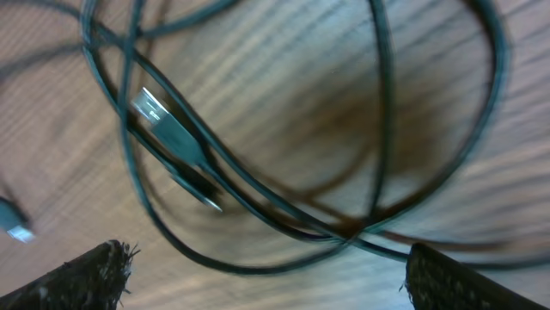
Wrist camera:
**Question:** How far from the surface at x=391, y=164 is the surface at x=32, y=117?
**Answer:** 8.3 inches.

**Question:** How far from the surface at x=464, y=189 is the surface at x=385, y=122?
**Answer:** 1.7 inches.

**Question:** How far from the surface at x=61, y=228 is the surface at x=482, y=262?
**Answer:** 9.8 inches.

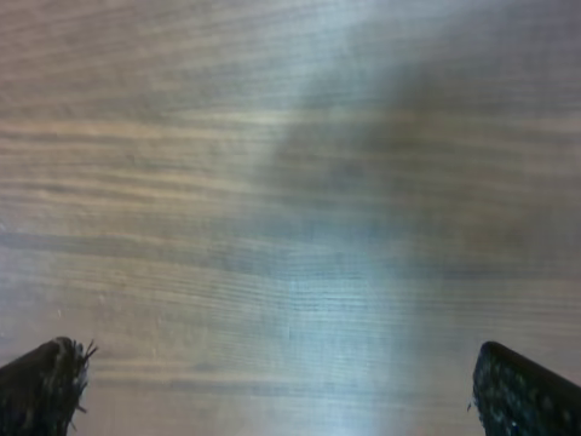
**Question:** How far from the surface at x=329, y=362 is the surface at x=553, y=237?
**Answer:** 5.3 inches.

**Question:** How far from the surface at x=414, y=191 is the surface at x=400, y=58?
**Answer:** 2.3 inches.

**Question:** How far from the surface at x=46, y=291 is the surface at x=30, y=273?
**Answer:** 0.6 inches.

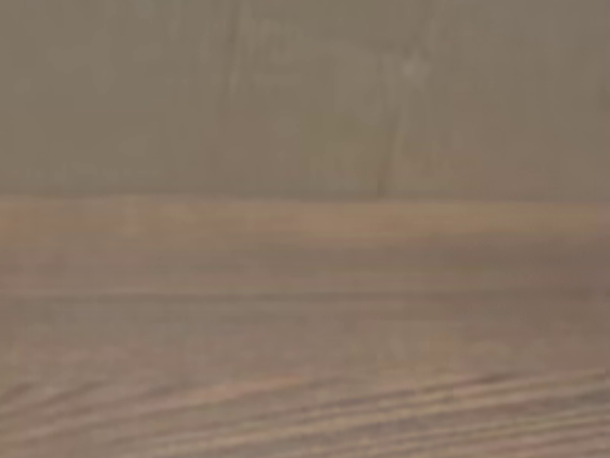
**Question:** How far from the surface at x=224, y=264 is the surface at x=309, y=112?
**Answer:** 6.8 inches.

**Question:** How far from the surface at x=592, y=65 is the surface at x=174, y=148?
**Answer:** 13.9 inches.

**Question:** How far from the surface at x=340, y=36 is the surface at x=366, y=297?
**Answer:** 8.7 inches.

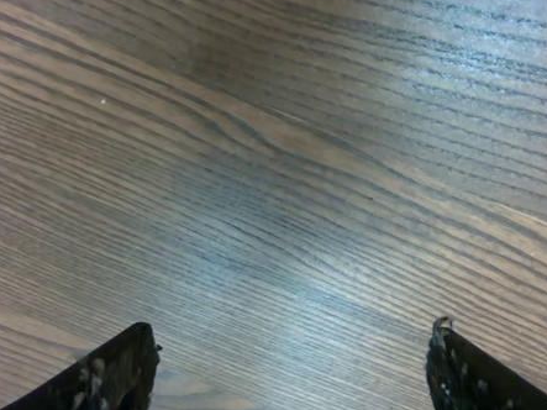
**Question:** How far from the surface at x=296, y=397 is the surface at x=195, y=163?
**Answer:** 5.7 inches.

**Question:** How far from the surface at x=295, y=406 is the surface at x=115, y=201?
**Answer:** 5.9 inches.

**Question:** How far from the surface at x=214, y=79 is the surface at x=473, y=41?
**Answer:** 3.9 inches.

